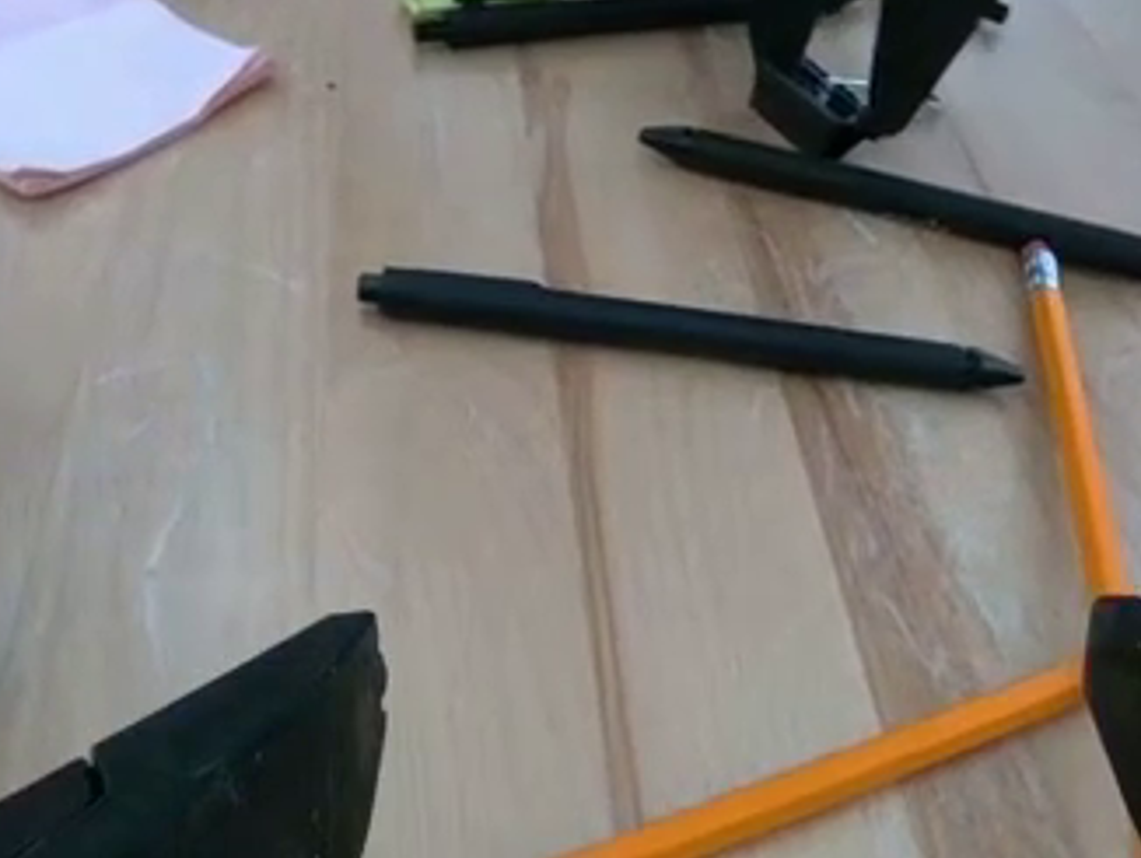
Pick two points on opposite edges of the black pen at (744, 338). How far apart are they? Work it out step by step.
Real size ≈ 14.2 cm
Edges: (358, 284), (1020, 378)
Apparent size = √((1020 - 358)² + (378 - 284)²) = 669 px
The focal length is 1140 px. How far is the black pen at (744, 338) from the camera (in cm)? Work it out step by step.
Depth = focal length · real size / apparent size = 1140 · 14.2 / 669 = 24.2 cm
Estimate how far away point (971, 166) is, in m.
0.304
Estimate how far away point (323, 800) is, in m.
0.089
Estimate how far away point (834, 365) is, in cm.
24.2
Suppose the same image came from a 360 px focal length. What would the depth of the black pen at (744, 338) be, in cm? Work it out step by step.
Depth = focal length · real size / apparent size = 360 · 14.2 / 669 = 7.6 cm
